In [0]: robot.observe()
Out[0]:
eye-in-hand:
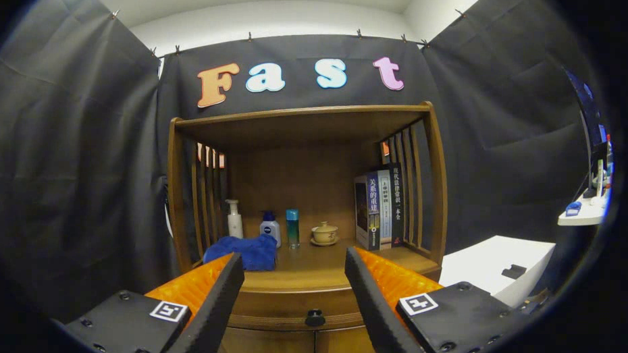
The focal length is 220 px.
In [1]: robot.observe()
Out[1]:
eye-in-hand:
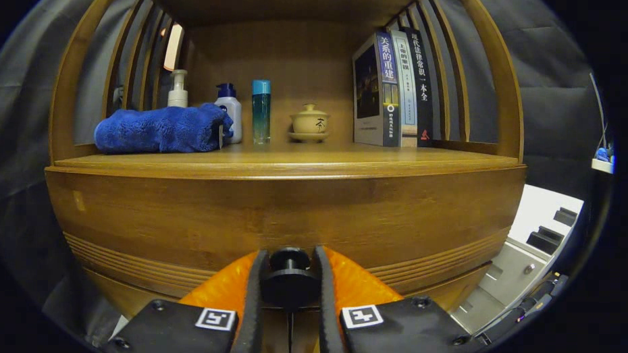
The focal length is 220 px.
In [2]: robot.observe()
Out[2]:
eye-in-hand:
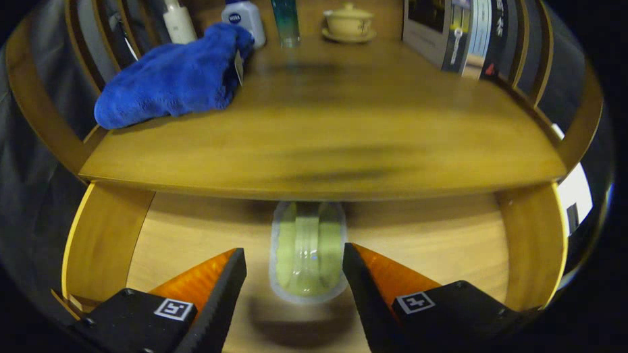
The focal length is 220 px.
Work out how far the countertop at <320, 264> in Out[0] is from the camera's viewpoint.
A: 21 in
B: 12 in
A: 21 in
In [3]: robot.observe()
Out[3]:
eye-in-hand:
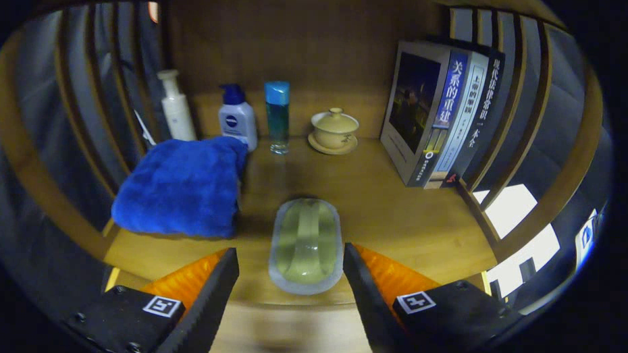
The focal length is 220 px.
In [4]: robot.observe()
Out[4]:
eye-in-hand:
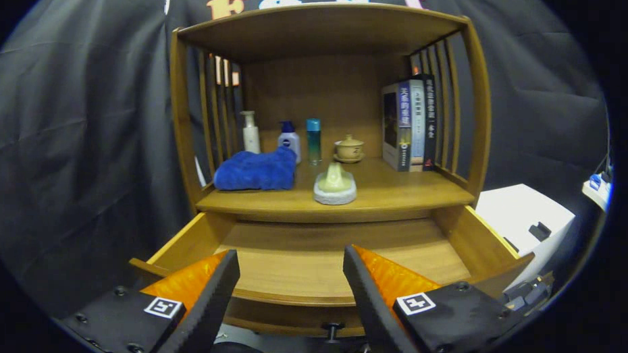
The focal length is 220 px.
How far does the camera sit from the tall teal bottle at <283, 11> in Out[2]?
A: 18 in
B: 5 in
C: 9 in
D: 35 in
C: 9 in
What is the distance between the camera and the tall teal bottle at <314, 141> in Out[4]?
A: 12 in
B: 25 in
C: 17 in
B: 25 in
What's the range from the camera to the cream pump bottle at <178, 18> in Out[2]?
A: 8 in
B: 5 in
A: 8 in
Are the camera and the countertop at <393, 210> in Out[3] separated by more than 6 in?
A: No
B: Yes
B: Yes
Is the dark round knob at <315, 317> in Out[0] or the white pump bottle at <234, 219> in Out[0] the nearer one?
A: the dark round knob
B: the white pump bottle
A: the dark round knob
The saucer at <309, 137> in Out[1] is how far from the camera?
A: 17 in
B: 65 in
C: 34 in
A: 17 in
